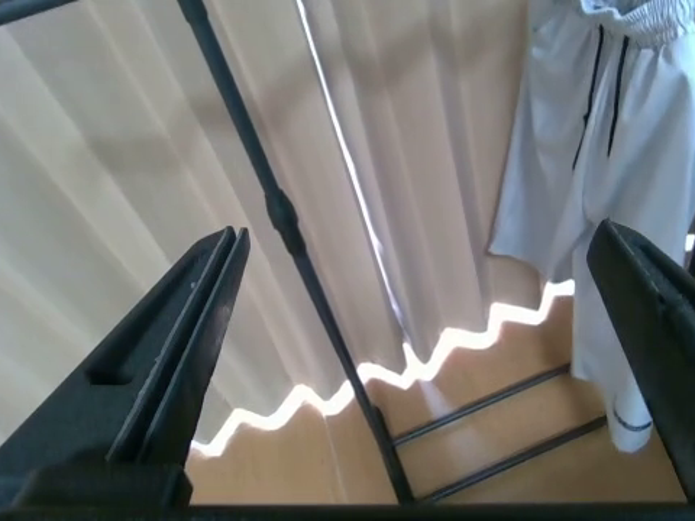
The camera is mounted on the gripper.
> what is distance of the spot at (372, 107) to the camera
817 mm
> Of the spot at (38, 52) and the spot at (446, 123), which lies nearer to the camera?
the spot at (38, 52)
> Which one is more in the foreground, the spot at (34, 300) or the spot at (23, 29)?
the spot at (23, 29)
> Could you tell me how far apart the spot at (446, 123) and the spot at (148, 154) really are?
513 mm
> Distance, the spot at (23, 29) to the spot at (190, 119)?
223 mm
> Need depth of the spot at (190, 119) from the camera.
761 mm
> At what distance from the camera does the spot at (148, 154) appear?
784 mm
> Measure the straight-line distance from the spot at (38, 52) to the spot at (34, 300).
459 mm
